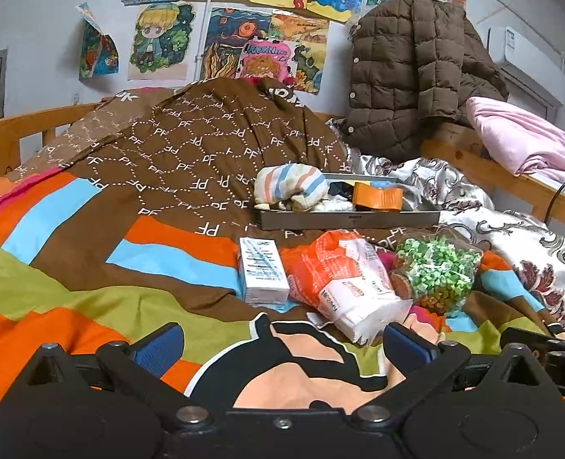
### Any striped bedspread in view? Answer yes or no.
Yes.

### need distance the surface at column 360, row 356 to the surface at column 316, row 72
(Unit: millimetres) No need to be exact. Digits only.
1278

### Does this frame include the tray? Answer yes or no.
Yes.

